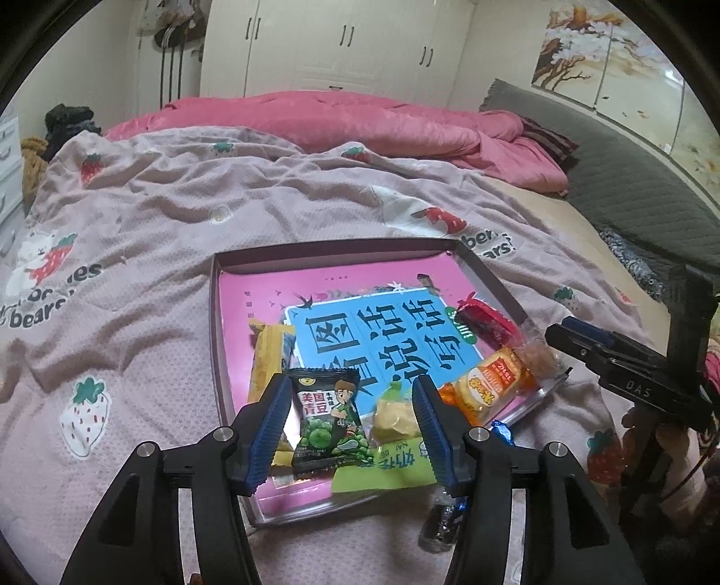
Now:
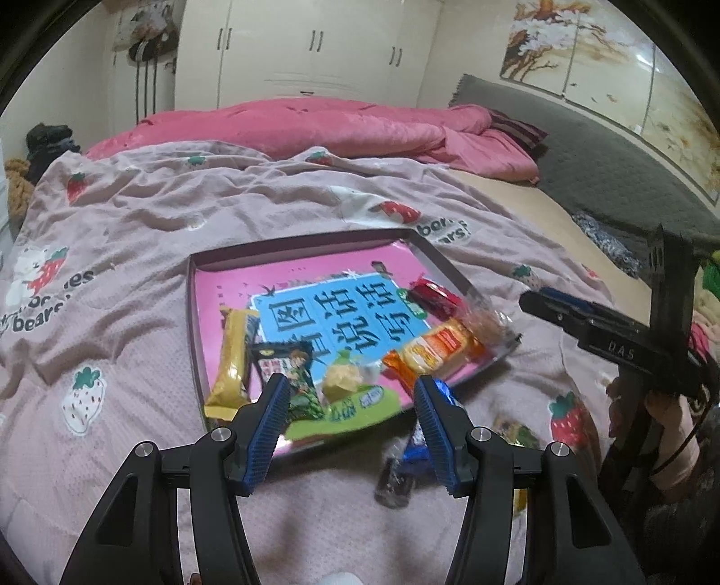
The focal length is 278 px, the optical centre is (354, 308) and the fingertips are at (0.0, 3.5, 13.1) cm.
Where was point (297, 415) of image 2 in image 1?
[344, 460]
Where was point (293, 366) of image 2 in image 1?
[340, 401]
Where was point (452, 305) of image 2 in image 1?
[504, 331]
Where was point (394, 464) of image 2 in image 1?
[445, 511]
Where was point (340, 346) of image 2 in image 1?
[388, 374]
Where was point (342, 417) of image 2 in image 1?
[397, 465]
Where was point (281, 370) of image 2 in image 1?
[326, 407]
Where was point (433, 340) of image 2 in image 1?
[488, 372]
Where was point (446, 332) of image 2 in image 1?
[500, 362]
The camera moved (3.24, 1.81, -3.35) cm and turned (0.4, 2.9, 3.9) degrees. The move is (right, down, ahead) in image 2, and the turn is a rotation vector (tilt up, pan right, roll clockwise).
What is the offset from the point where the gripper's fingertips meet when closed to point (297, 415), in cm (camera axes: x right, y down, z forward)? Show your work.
In image 1: (344, 460)
Lens distortion: too large to triangulate
Depth by eye ≈ 18.1 cm
Right of the camera ≈ -4.0 cm
Down from the camera ≈ 7.5 cm
Offset = (right, down, depth) - fingertips = (-4.0, 7.5, 18.1) - (0.0, 3.5, 13.1) = (-4.0, 4.0, 5.0) cm
Would the fingertips close on that exact spot? no
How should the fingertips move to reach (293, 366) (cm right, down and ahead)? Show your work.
In image 1: (340, 401)
Lens distortion: small
Corrected for the turn = (340, 401) rotated by (-0.4, -2.9, -3.9) degrees = (332, 405)
Parallax in x = 332 - 293 = 39 px
Pixels from centre = 332 - 354 = -22 px
Depth = (focal length × move right - pixels from centre × move ahead) / parallax = (278 × 3.24 - (-22) × (-3.35)) / 39 = (900.72 - 73.7) / 39 = 827.02 / 39 = 21.2 cm
Right of the camera ≈ -4.8 cm
Down from the camera ≈ 4.6 cm
Offset = (right, down, depth) - fingertips = (-4.8, 4.6, 21.2) - (0.0, 3.5, 13.1) = (-4.8, 1.1, 8.1) cm
Would the fingertips close on that exact spot? no
